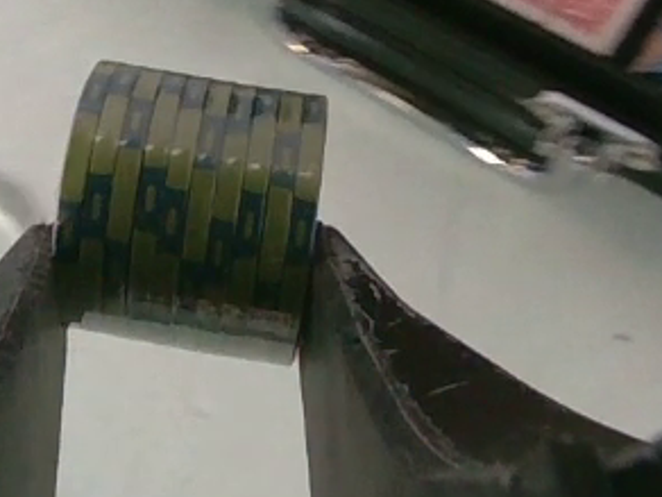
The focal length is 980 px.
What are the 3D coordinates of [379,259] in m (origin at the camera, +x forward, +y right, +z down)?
(0.301, 0.013, 0.003)

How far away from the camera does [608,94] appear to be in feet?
0.88

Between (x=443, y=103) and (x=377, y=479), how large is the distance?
22.8 cm

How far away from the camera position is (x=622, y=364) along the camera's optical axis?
0.29 meters

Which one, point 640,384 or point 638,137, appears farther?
point 640,384

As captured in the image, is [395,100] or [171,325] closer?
[171,325]

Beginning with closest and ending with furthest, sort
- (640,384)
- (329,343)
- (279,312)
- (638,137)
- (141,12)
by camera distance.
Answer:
(329,343) < (279,312) < (638,137) < (640,384) < (141,12)

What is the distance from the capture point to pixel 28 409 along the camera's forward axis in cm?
10.3

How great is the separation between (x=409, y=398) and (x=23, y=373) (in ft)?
0.13

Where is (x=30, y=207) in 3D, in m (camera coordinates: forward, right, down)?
(0.310, -0.098, -0.013)

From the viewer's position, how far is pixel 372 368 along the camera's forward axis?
0.09 m

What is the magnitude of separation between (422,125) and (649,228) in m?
0.07

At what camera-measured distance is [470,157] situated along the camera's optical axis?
1.014ft

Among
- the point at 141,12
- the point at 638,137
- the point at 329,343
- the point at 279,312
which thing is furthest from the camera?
the point at 141,12

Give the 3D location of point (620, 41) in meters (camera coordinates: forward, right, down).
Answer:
(0.286, 0.081, -0.059)

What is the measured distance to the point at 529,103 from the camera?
0.28 meters

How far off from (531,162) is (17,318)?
0.21 m

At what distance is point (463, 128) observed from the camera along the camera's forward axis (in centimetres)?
30.3

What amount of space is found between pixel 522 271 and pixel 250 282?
18.0 centimetres

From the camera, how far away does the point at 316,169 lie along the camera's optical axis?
0.13 m

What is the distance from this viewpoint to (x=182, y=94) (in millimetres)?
139

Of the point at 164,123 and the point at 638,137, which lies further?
the point at 638,137
